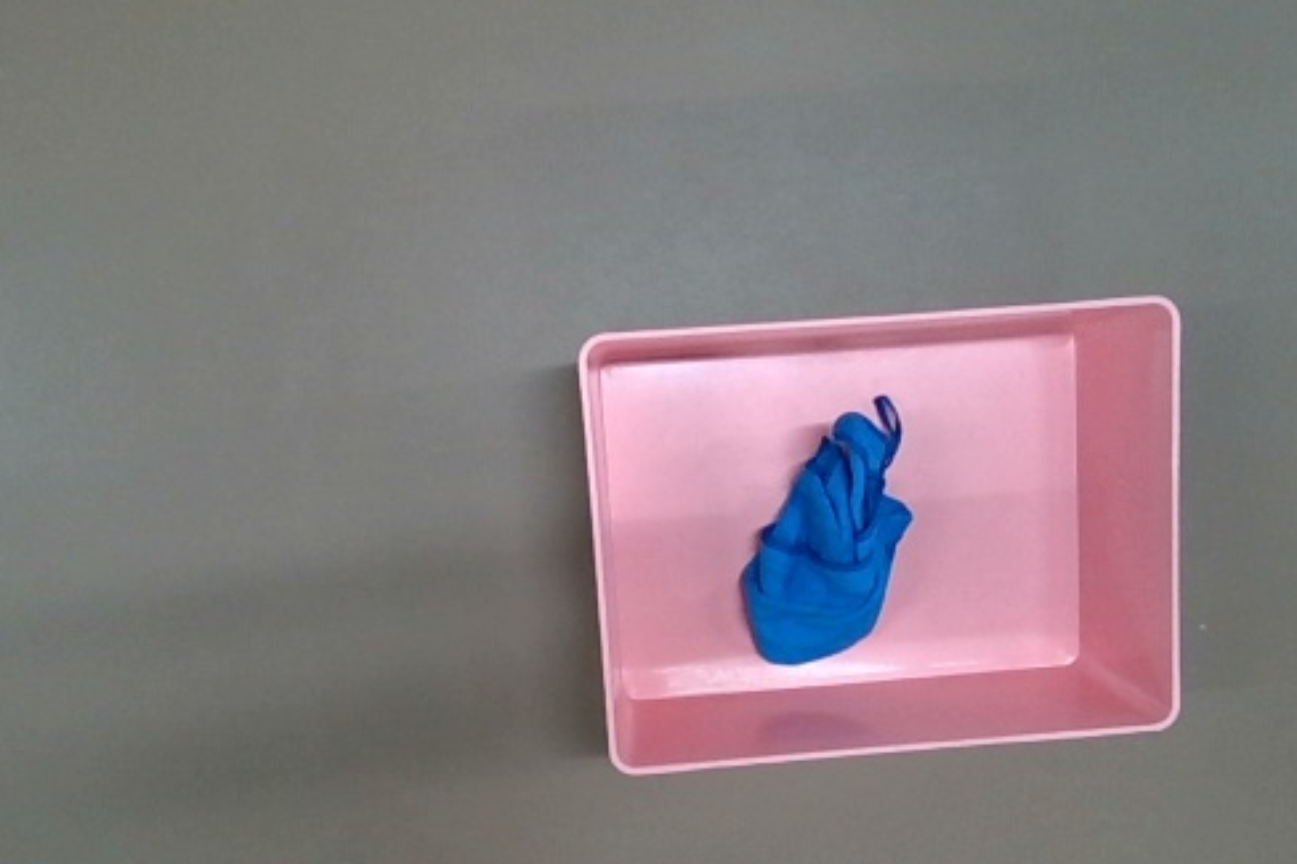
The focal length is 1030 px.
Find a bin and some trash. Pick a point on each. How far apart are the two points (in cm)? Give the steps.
Bin: at (1125, 519), depth: about 59.8 cm
Trash: at (825, 562), depth: about 62.2 cm
Gap in the image plane: about 17.3 cm
Depth gap = 62.2 - 59.8 = 2.4 cm
Total distance = sqrt(gap in the image plane^2 + depth gap^2) = sqrt(17.3^2 + 2.4^2) = 17.5 cm
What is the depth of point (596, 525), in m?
0.56
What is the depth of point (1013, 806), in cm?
67.8
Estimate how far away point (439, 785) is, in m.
0.67
